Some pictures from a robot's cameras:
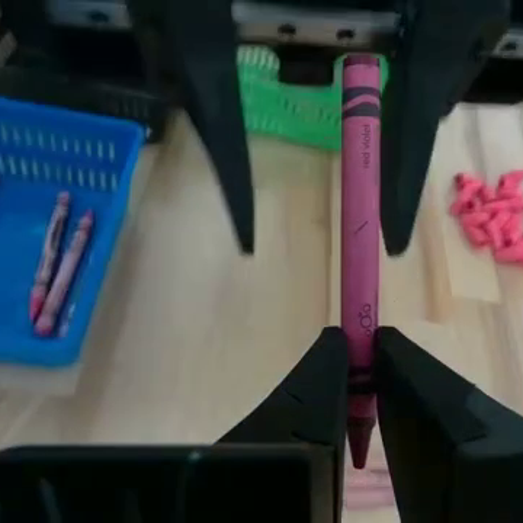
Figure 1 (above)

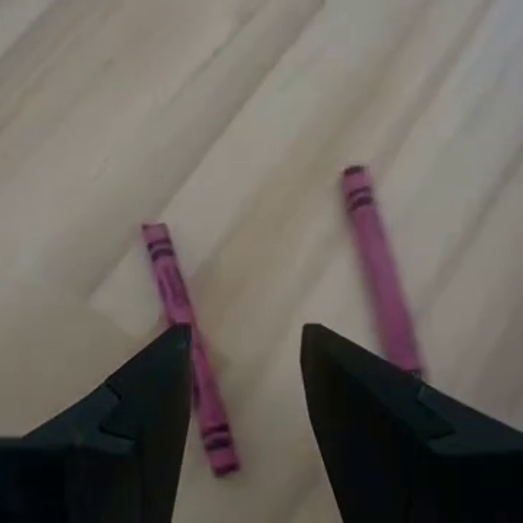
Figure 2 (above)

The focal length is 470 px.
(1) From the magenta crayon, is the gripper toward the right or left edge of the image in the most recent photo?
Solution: right
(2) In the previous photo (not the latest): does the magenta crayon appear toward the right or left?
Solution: right
